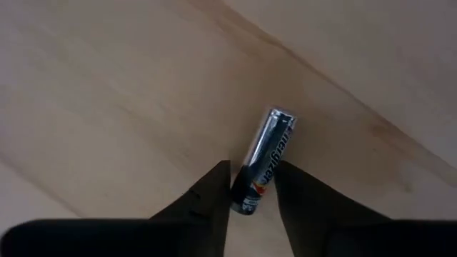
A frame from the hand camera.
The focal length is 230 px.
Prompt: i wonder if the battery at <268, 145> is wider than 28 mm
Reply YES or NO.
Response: NO

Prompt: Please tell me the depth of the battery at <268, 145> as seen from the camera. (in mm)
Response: approximately 90 mm

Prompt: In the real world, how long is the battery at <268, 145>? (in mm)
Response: approximately 46 mm

